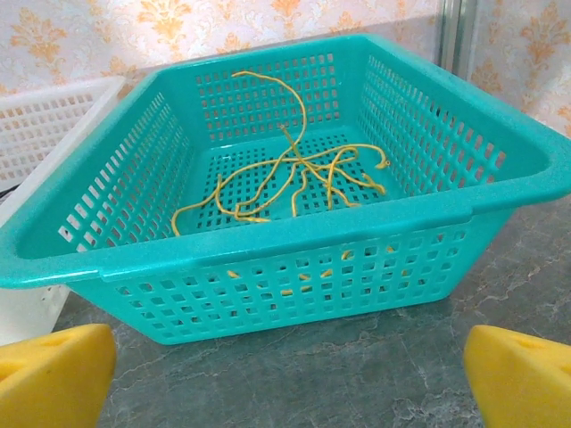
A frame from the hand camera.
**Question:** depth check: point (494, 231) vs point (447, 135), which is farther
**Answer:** Point (447, 135) is deeper.

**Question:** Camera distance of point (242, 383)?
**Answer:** It's about 7.7 inches away.

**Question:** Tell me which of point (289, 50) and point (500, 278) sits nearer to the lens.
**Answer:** Pretty sure it's point (500, 278).

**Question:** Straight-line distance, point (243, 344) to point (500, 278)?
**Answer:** Close to 6.8 inches.

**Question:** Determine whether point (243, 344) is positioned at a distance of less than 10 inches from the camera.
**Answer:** yes

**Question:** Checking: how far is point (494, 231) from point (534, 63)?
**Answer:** About 11.5 inches, straight-line.

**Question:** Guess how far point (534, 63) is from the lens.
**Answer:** I'd estimate 13.9 inches.

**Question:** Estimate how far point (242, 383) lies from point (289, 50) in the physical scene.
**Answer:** approx 13.2 inches

